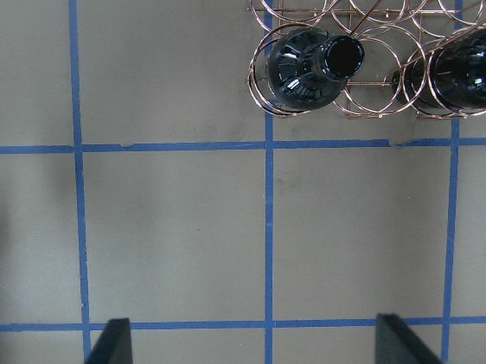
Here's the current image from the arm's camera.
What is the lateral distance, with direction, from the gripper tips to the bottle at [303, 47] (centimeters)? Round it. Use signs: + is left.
-6
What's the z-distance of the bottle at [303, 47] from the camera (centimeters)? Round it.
33
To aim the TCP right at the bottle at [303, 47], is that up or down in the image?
up
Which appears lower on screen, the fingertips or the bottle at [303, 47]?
the fingertips
